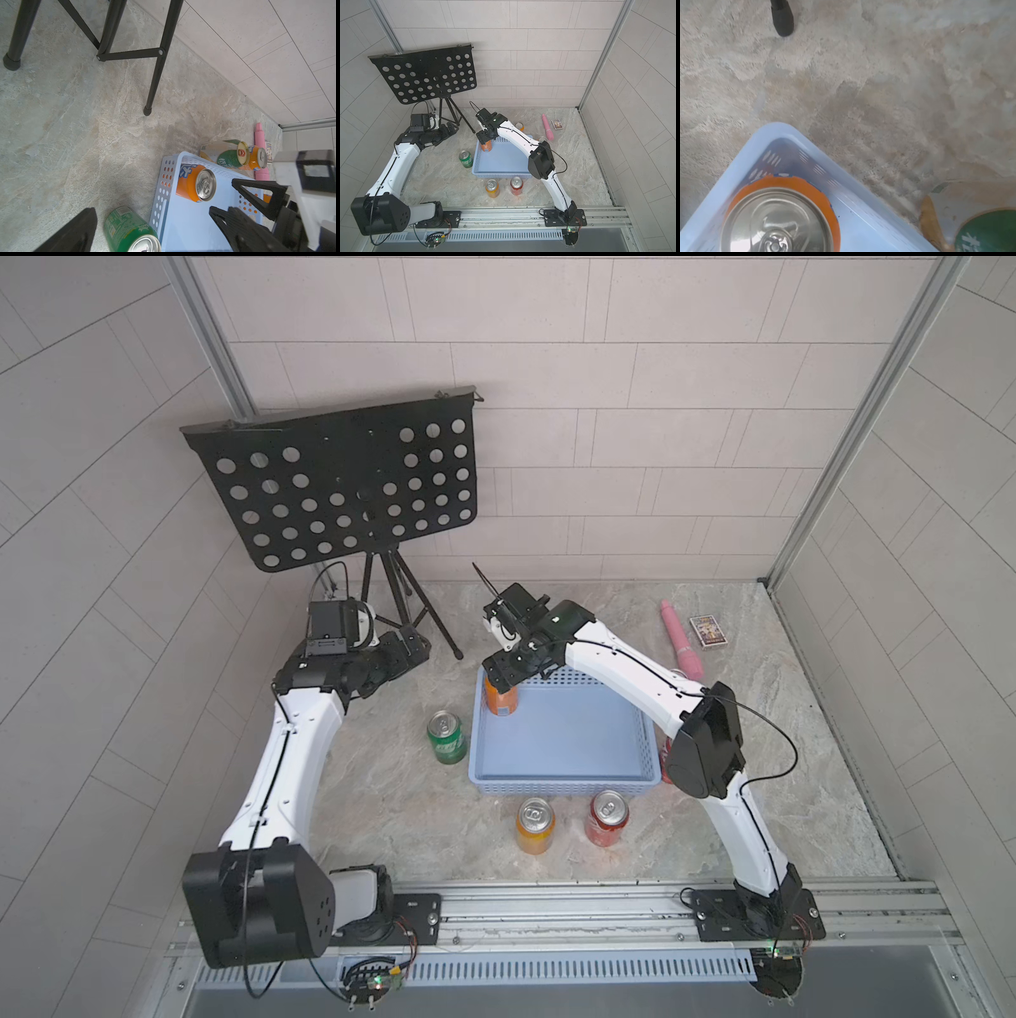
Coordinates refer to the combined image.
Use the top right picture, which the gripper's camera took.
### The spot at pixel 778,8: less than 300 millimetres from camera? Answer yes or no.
Yes.

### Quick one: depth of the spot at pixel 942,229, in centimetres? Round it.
19 centimetres from the camera.

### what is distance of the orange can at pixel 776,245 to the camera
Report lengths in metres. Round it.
Depth: 0.11 metres.

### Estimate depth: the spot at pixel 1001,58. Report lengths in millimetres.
Its depth is about 273 millimetres.

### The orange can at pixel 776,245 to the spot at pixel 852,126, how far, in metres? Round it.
Close to 0.15 metres.

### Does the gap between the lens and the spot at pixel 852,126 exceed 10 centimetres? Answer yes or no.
Yes.

